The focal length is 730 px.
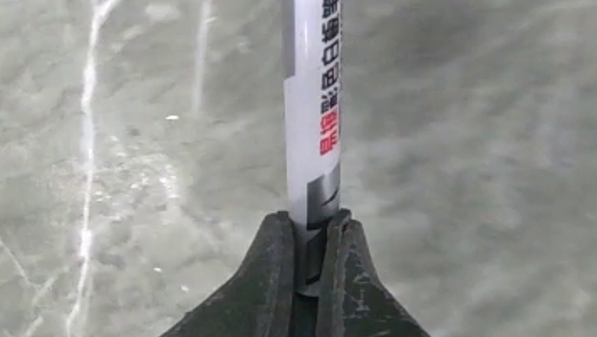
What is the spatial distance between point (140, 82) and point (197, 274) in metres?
0.06

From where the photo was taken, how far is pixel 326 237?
130 mm

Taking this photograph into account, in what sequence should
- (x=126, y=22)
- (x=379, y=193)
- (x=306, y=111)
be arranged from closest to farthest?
(x=306, y=111)
(x=126, y=22)
(x=379, y=193)

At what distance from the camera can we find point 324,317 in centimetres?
9.3

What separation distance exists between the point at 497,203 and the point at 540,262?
1.07 inches

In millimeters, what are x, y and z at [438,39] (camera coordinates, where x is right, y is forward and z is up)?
(40, 204, 37)

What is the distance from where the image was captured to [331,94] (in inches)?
4.98

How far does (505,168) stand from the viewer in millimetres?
219

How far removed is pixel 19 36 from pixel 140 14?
3.3cm

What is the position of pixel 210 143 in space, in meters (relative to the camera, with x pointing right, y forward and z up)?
(-0.025, 0.215, 0.007)

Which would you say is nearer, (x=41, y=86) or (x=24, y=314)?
(x=41, y=86)

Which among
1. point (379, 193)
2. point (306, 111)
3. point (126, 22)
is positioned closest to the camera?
point (306, 111)

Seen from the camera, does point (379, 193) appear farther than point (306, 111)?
Yes

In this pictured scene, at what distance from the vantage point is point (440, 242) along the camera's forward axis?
22.8cm

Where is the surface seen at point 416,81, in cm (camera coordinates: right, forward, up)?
(3.5, 20.8, 2.5)

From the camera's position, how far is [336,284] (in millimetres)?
104

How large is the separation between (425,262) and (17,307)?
0.13 meters

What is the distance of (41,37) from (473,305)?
156 mm

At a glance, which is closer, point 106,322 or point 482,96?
point 482,96

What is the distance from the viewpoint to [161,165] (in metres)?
0.22

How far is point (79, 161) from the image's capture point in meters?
0.22

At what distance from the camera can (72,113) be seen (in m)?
0.21

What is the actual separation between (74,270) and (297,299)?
5.84 inches
